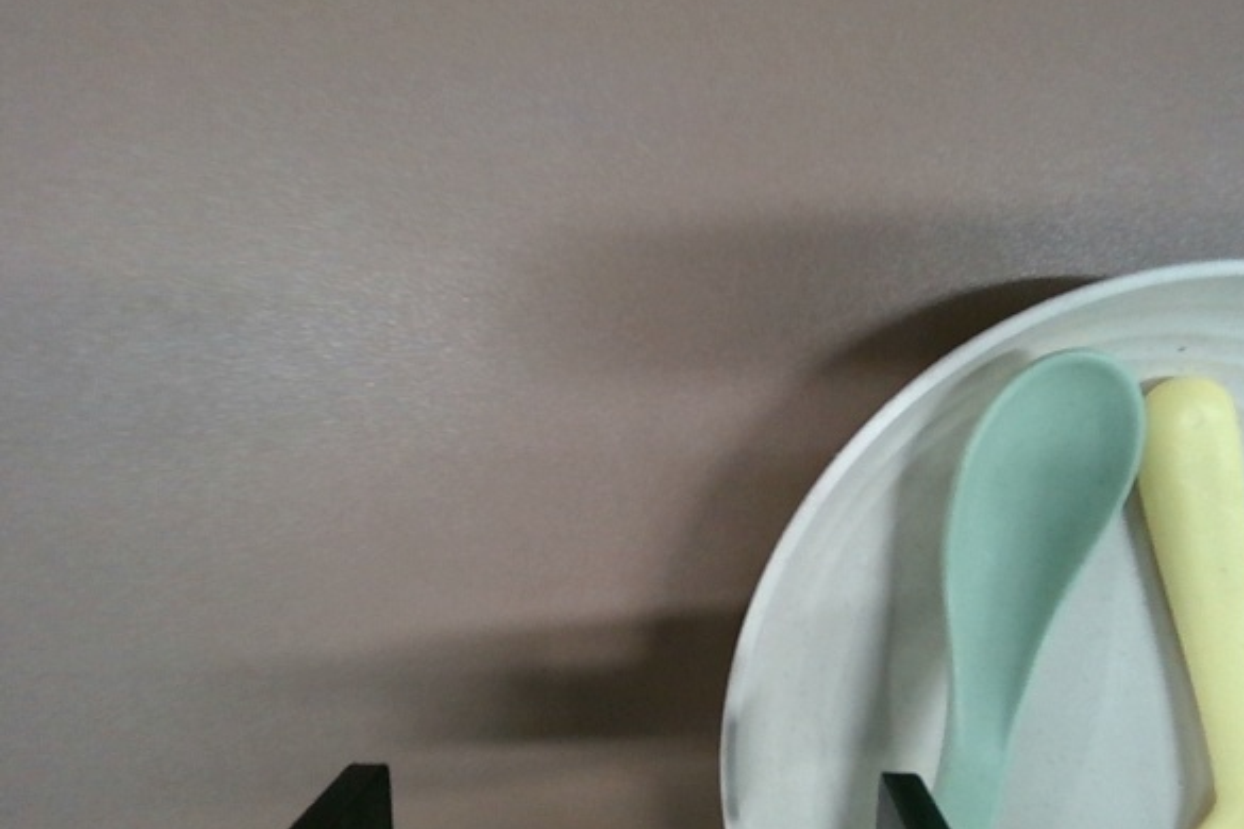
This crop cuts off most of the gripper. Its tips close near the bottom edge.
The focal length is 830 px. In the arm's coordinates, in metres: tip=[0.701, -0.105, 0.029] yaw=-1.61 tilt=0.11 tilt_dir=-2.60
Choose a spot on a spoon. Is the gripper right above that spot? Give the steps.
Spoon: pixel (1055, 445)
Spot straight below the gripper: (635, 744)
Gap right in the picture ≈ 0.089 m
Gap up in the picture ≈ 0.072 m
Picture right, in the arm's axes = (cos(yaw), sin(yaw)) = (cos(-1.61), sin(-1.61)) = (-0.039, -0.999)
Picture up, in the arm's axes = (-sin(yaw), cos(yaw)) = (0.999, -0.039)
Move = gap right × picture right + gap up × picture up = 0.089 × (-0.039, -0.999) + 0.072 × (0.999, -0.039) = (0.068, -0.092) m
Target = tip + move = (0.701, -0.105) + (0.068, -0.092) = (0.769, -0.197) m
Distance to move = √(0.068² + (-0.092)²) = 0.114 m
Lined up (within 0.02 m)? 0.114 ≥ 0.02, so no
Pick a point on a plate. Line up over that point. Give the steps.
Plate: pixel (838, 679)
Spot straight below the gripper: (635, 744)
Gap right in the picture ≈ 0.048 m
Gap up in the picture ≈ 0.016 m
Picture right, in the arm's axes = (cos(yaw), sin(yaw)) = (cos(-1.61), sin(-1.61)) = (-0.039, -0.999)
Picture up, in the arm's axes = (-sin(yaw), cos(yaw)) = (0.999, -0.039)
Move = gap right × picture right + gap up × picture up = 0.048 × (-0.039, -0.999) + 0.016 × (0.999, -0.039) = (0.014, -0.049) m
Target = tip + move = (0.701, -0.105) + (0.014, -0.049) = (0.715, -0.154) m
Distance to move = √(0.014² + (-0.049)²) = 0.051 m
Lined up already (within 0.02 m)? 0.051 ≥ 0.02, so no
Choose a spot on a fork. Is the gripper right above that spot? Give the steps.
Fork: pixel (1194, 477)
Spot straight below the gripper: (635, 744)
Gap right in the picture ≈ 0.124 m
Gap up in the picture ≈ 0.063 m
Picture right, in the arm's axes = (cos(yaw), sin(yaw)) = (cos(-1.61), sin(-1.61)) = (-0.039, -0.999)
Picture up, in the arm's axes = (-sin(yaw), cos(yaw)) = (0.999, -0.039)
Move = gap right × picture right + gap up × picture up = 0.124 × (-0.039, -0.999) + 0.063 × (0.999, -0.039) = (0.058, -0.126) m
Target = tip + move = (0.701, -0.105) + (0.058, -0.126) = (0.759, -0.231) m
Distance to move = √(0.058² + (-0.126)²) = 0.139 m
Lined up (within 0.02 m)? 0.139 ≥ 0.02, so no
